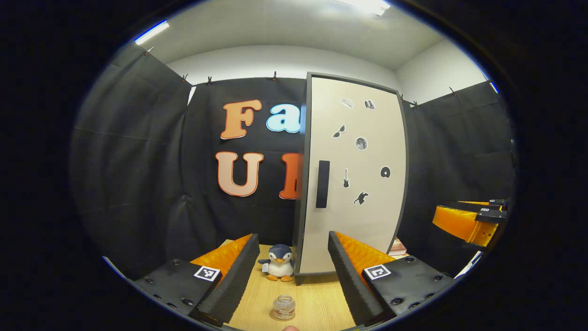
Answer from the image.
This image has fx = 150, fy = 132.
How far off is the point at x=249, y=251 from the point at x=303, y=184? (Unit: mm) 331 mm.
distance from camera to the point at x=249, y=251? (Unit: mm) 110 mm.
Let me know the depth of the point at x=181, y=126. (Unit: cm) 79.7 cm.
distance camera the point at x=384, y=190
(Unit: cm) 42.5 cm.
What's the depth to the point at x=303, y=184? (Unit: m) 0.434 m.
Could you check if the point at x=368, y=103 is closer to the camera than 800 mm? Yes.
